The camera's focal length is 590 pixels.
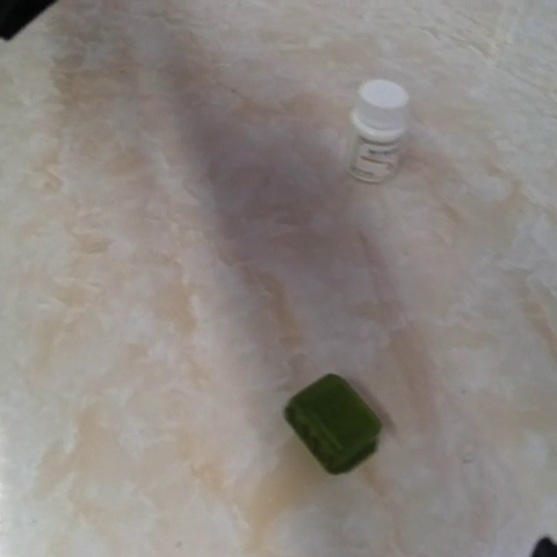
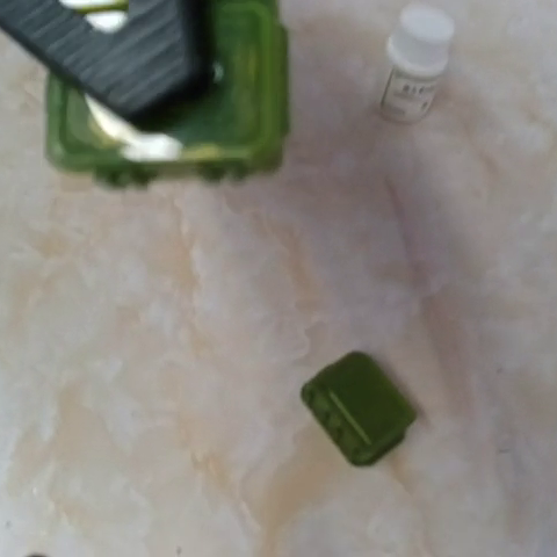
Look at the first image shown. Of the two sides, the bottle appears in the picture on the right.
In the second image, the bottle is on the right.
